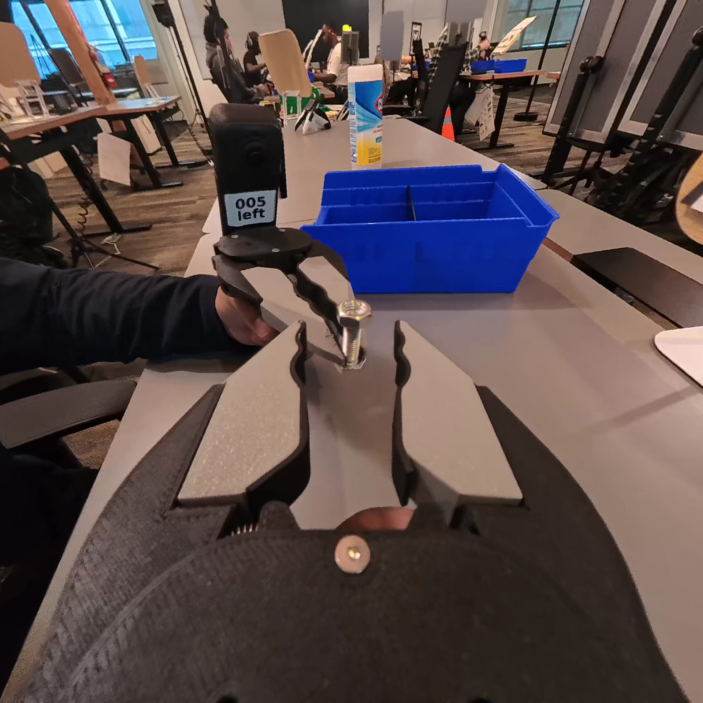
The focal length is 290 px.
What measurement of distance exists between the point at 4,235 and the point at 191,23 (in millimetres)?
5638

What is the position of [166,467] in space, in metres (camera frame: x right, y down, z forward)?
(-0.043, 0.027, 0.068)

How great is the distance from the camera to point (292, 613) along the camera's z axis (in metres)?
0.043

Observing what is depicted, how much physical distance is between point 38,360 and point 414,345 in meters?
0.424

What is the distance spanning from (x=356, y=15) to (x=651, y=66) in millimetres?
6214

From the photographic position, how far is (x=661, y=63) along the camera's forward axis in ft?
1.913

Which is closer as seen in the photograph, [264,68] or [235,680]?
[235,680]

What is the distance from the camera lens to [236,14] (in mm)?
4649

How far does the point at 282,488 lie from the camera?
6.9cm

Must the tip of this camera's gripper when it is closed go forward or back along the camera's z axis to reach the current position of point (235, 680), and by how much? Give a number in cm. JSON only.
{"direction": "back", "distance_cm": 11.5}

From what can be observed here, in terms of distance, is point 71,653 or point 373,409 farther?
point 373,409

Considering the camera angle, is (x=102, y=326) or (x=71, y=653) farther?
(x=102, y=326)

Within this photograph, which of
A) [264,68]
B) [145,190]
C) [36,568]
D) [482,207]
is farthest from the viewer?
[264,68]

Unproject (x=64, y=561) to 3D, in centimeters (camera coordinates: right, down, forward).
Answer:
(-19.9, 14.6, 20.4)

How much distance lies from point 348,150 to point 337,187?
0.663 m

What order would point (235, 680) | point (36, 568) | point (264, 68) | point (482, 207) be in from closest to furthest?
point (235, 680) < point (36, 568) < point (482, 207) < point (264, 68)

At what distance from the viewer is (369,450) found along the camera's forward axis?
248mm

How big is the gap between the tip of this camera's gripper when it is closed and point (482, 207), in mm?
463

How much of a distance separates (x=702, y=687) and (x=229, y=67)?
487.8cm

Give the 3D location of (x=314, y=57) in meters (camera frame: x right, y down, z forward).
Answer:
(-0.504, -3.991, 4.002)

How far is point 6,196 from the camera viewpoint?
1.393 m

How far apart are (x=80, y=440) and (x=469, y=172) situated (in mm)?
1573

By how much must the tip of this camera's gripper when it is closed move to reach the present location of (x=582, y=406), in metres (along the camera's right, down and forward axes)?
(0.208, 0.064, 0.112)

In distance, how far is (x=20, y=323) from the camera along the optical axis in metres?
0.304

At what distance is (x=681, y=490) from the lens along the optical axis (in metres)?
0.213

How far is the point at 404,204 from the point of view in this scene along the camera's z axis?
0.499 meters

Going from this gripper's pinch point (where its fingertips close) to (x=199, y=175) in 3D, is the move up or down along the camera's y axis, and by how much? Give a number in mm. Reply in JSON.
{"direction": "up", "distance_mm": 2233}
